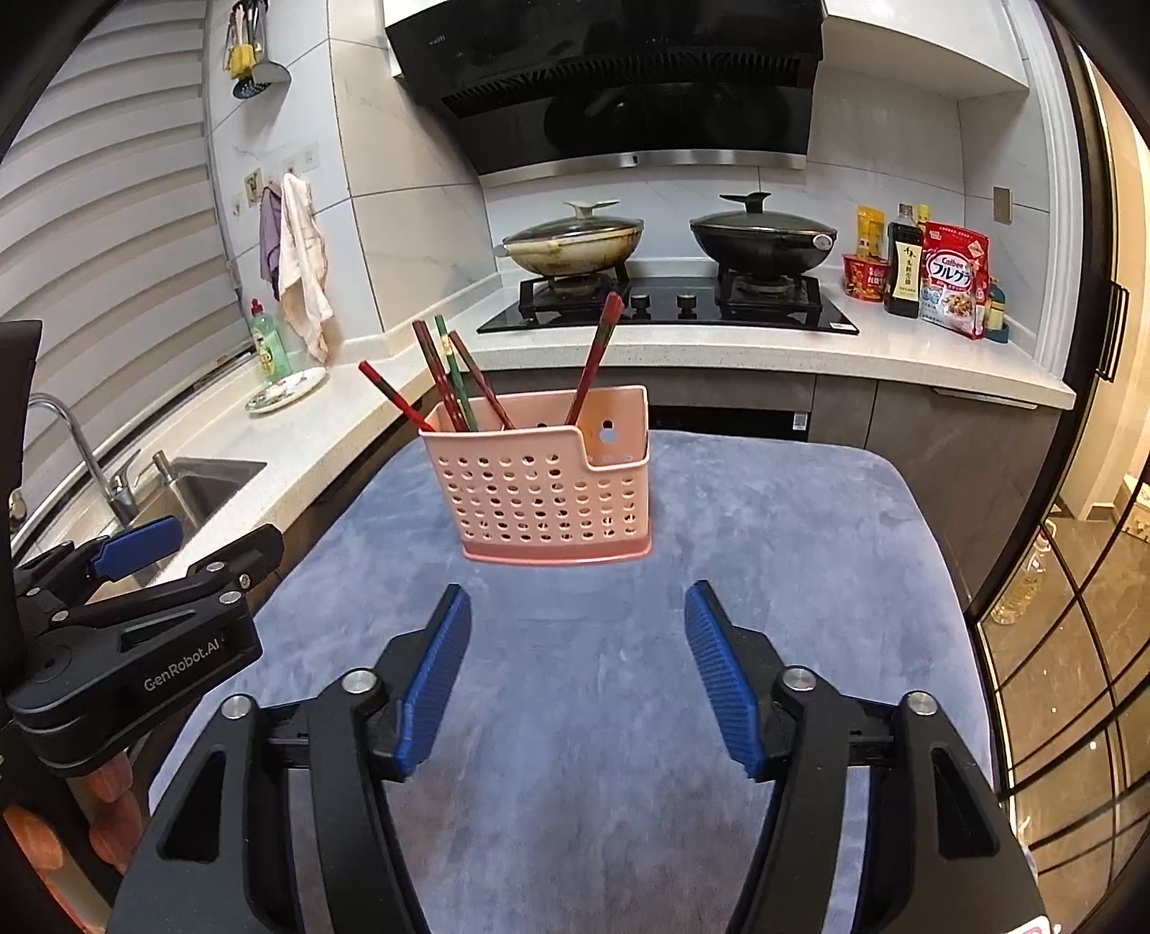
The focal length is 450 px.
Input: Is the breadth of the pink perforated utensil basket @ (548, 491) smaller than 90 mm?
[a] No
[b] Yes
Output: a
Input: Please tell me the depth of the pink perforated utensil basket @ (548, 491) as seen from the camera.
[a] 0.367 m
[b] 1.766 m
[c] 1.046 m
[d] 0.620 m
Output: a
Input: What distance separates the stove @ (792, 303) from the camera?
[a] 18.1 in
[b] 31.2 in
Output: b
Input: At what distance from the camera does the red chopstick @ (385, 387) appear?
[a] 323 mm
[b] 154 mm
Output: a
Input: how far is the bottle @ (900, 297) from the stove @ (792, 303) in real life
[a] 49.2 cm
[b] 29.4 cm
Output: b
